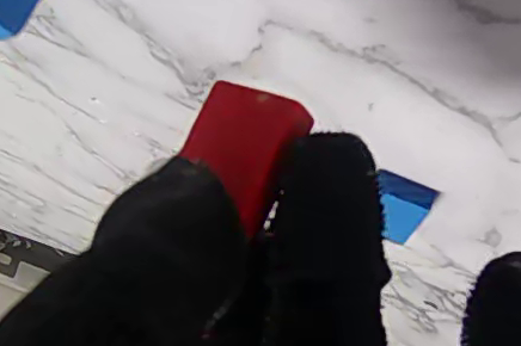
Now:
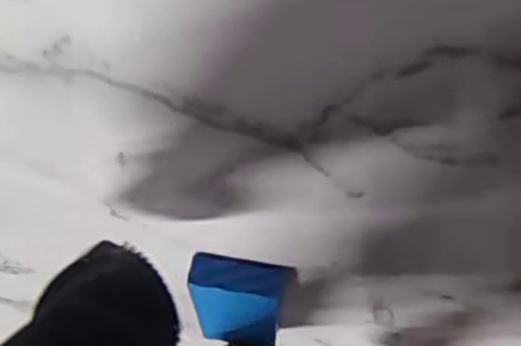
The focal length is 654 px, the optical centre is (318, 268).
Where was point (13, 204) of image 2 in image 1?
hidden
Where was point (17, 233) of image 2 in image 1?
hidden
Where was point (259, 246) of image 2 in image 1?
[427, 173]
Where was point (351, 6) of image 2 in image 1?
out of view
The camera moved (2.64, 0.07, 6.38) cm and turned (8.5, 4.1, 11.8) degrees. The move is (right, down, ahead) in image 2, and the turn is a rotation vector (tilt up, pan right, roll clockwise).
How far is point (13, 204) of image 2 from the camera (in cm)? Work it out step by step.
Same point in image 1: hidden, so can't triangulate
Depth by eye ≈ 13.2 cm
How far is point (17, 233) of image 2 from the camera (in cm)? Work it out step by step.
Same point in image 1: hidden, so can't triangulate
Depth by eye ≈ 14.6 cm
